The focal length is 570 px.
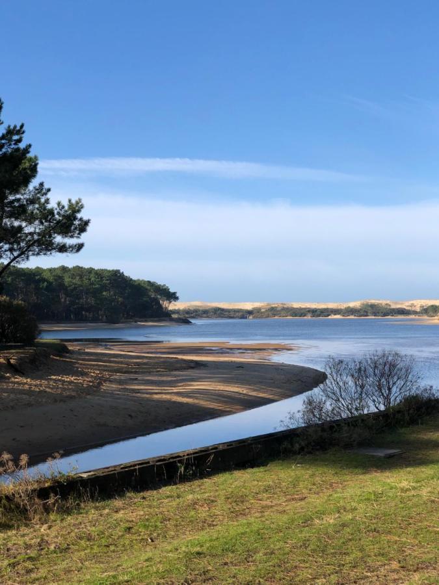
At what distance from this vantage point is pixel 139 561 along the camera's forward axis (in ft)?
17.3

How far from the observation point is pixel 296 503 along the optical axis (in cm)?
739

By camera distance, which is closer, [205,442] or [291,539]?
[291,539]

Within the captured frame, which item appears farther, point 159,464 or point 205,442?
point 205,442

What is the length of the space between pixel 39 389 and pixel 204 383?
314 inches

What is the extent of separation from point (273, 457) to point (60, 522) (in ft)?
15.7

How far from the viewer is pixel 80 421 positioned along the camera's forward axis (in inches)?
618

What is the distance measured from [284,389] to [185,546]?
2026 centimetres

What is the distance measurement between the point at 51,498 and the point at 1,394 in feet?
32.6

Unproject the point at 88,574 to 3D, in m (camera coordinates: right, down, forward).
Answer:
(-1.17, 2.53, 5.06)

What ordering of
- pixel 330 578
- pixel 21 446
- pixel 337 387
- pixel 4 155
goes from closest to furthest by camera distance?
1. pixel 330 578
2. pixel 21 446
3. pixel 337 387
4. pixel 4 155

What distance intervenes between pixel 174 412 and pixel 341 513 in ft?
40.4

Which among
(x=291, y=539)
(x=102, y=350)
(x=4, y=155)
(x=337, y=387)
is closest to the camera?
(x=291, y=539)

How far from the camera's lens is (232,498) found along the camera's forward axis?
7770mm

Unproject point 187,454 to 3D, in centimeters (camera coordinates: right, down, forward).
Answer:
(-55, 277, 970)

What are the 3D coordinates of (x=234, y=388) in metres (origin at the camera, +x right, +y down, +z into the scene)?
(0.63, 4.01, 23.69)

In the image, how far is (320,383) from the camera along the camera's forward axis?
93.3 feet

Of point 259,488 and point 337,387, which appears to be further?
point 337,387

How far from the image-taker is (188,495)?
26.2ft

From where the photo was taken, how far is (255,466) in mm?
10016

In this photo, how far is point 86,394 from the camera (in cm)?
1867

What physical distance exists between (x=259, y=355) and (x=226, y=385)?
62.3ft

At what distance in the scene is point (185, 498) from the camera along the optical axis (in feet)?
25.8
